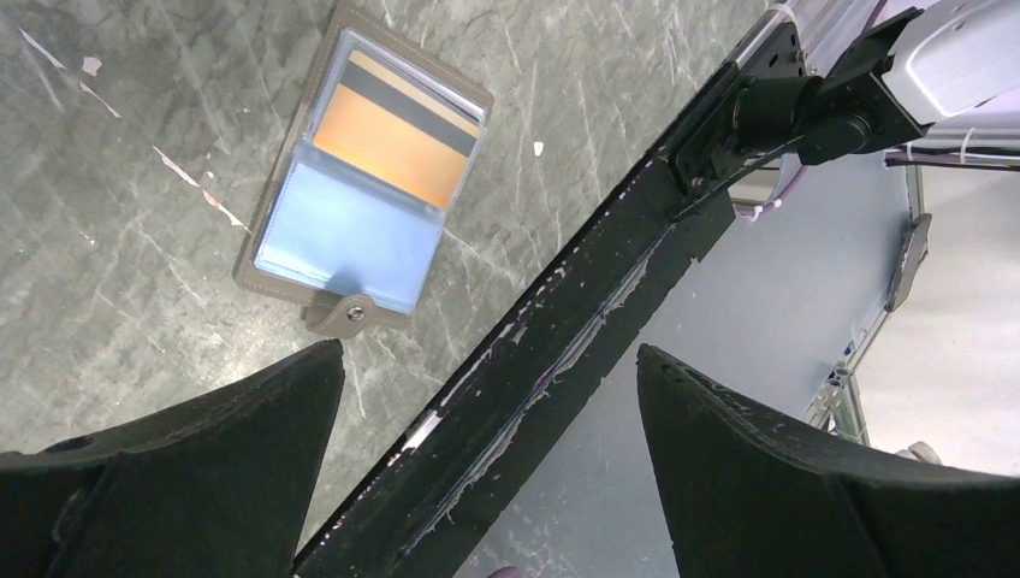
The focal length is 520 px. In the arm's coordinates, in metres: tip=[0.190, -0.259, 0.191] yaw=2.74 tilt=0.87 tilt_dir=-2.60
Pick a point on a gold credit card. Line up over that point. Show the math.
Gold credit card: at (391, 131)
Where the gripper would land: (322, 267)
Offset right in the image ≈ 0.042 m
Offset up in the image ≈ 0.073 m
Image right, in the arm's axes = (cos(yaw), sin(yaw)) = (cos(2.74), sin(2.74)) = (-0.920, 0.391)
Image up, in the arm's axes = (-sin(yaw), cos(yaw)) = (-0.391, -0.920)
Move = offset right × image right + offset up × image up = 0.042 × (-0.920, 0.391) + 0.073 × (-0.391, -0.920) = (-0.067, -0.051) m
Target = tip + move = (0.190, -0.259) + (-0.067, -0.051) = (0.123, -0.310) m
Length of the move = √((-0.067)² + (-0.051)²) = 0.084 m
Lined up to begin with (within 0.02 m)? 0.084 ≥ 0.02, so no
